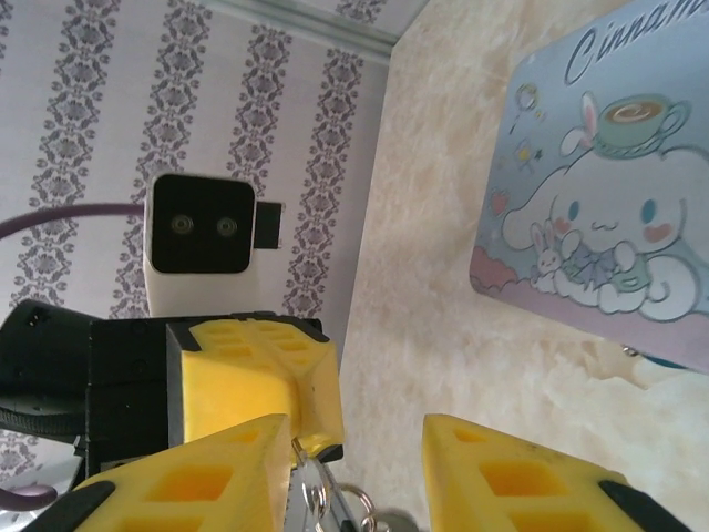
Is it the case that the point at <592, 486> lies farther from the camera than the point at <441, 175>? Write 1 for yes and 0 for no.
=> 0
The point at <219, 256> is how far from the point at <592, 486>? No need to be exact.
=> About 6 inches.
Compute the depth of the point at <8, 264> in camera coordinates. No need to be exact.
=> Roughly 25 inches from the viewpoint.
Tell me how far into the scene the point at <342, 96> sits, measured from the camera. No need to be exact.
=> Approximately 31 inches.
